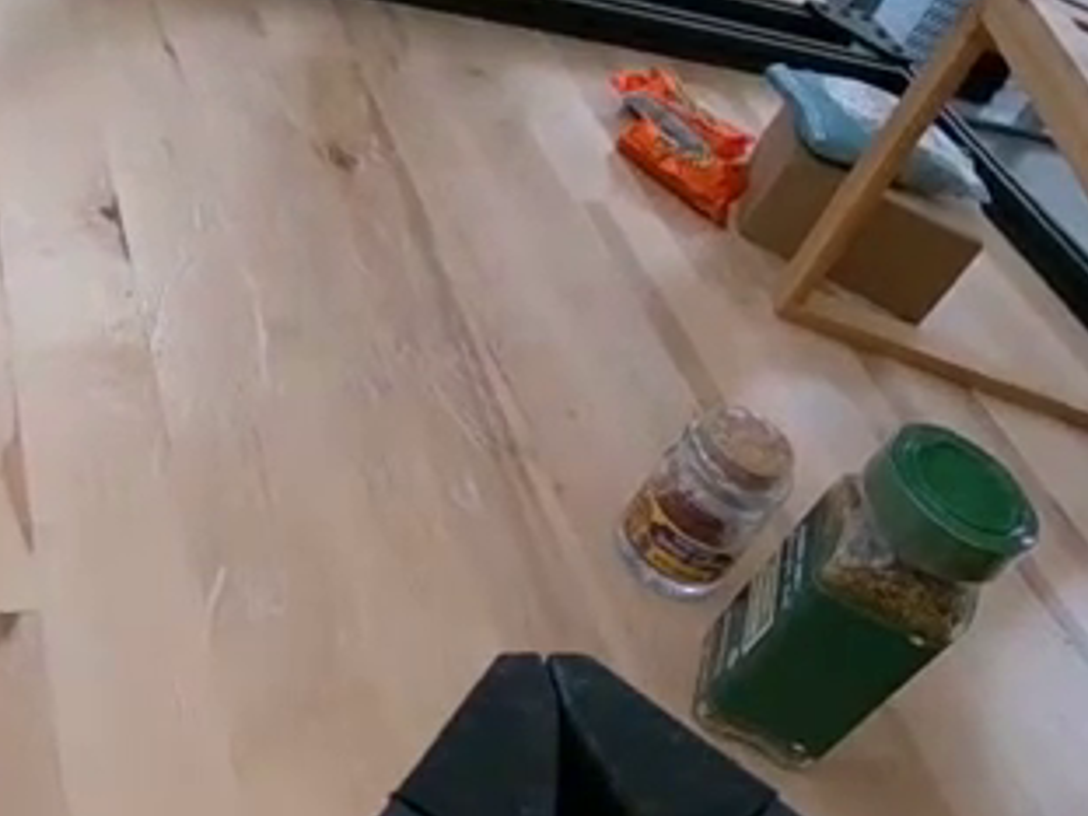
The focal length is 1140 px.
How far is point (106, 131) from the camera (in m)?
0.449
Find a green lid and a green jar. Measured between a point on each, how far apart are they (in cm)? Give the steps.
Green lid: at (946, 495), depth ≈ 29.0 cm
Green jar: at (858, 600), depth ≈ 30.2 cm
Offset across the image ≈ 3.3 cm
Depth offset = 30.2 - 29.0 = 1.2 cm
Straight-line distance = √(offset across the image² + depth offset²) = √(3.3² + 1.2²) = 3.5 cm
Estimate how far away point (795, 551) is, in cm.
33.0
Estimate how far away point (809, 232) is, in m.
0.555
